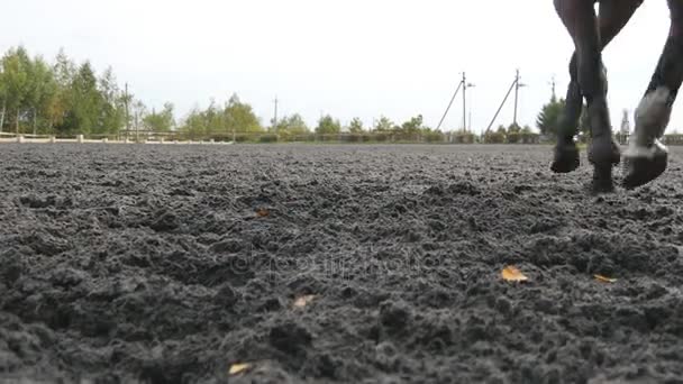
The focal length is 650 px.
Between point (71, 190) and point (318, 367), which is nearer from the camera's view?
point (318, 367)

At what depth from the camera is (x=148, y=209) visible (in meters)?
3.65

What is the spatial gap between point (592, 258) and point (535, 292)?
537 mm

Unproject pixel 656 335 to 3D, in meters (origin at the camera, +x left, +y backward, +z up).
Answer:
(-0.82, -1.70, -0.37)

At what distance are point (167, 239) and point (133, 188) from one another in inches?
91.5

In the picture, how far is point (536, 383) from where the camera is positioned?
1432 millimetres

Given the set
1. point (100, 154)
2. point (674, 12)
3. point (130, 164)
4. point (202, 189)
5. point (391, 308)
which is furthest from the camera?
point (100, 154)

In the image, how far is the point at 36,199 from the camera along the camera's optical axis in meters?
4.00

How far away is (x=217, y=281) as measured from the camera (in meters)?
2.25

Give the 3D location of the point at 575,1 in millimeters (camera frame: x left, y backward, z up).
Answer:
(-1285, -3578, 1045)

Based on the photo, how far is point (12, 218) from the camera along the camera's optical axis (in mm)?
3260

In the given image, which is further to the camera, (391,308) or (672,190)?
(672,190)

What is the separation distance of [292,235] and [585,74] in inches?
76.2

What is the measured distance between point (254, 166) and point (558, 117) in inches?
182

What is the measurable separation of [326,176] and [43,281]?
4.34 m

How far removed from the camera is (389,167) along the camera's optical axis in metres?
8.66

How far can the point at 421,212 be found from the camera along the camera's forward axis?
11.4ft

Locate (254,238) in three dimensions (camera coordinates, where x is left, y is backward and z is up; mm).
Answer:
(374, -2803, -200)

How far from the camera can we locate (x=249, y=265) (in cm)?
240

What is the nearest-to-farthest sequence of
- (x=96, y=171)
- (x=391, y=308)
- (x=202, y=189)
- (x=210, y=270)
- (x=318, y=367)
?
1. (x=318, y=367)
2. (x=391, y=308)
3. (x=210, y=270)
4. (x=202, y=189)
5. (x=96, y=171)

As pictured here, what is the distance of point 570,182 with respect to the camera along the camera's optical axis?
571 centimetres

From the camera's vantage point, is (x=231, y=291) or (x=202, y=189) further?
(x=202, y=189)

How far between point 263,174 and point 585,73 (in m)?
3.82
